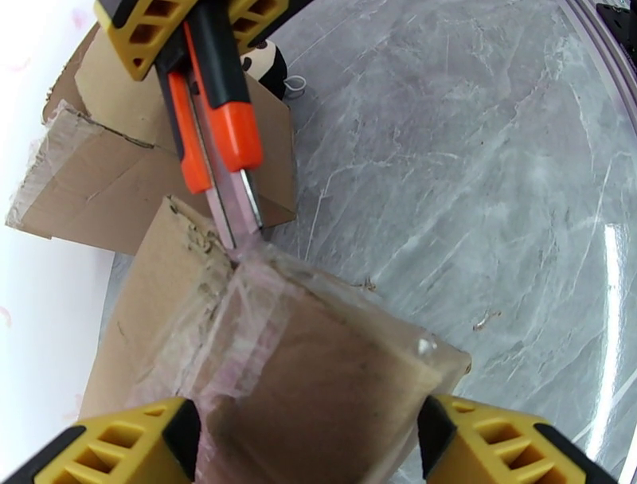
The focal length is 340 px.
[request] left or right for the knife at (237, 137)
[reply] left
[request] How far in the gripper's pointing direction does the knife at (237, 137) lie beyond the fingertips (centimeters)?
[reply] 3.7
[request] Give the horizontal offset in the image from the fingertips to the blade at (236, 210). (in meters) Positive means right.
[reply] -0.025
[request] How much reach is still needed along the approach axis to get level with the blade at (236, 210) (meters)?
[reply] 0.037
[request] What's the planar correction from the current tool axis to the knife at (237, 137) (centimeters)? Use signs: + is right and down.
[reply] (-2.3, -7.1)
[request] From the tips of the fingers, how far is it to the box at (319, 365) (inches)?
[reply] 0.6
